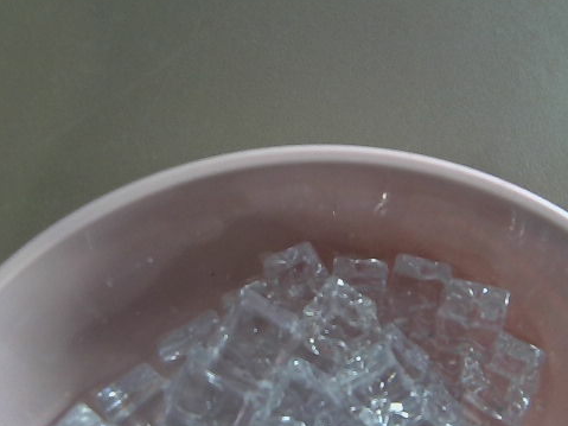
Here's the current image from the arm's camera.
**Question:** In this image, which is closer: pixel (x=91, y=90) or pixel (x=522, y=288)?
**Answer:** pixel (x=522, y=288)

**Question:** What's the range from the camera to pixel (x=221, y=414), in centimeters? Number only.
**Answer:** 16.7

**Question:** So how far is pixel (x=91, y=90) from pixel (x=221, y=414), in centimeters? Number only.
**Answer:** 12.5

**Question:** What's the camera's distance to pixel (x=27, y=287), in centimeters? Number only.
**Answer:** 12.1

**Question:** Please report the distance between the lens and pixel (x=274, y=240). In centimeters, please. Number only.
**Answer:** 17.8

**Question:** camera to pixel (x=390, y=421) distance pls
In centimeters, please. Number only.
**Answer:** 16.1

